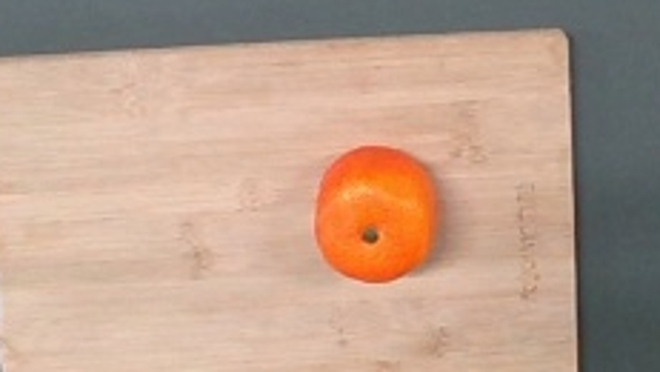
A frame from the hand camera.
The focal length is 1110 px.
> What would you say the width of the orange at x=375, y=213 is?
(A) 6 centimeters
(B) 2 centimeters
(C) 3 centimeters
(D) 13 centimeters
A
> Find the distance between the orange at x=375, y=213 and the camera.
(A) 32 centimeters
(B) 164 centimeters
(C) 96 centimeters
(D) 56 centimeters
D
